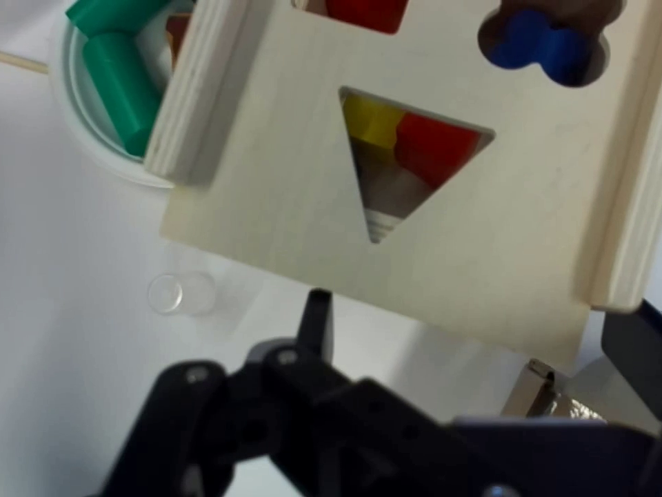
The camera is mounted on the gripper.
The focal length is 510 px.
The picture puts the spot at pixel (x=94, y=230) at a depth of 300 millimetres.
The camera is separated from the spot at pixel (x=290, y=259) by 144 millimetres.
The spot at pixel (x=651, y=395) appears at a camera distance of 127 millimetres.
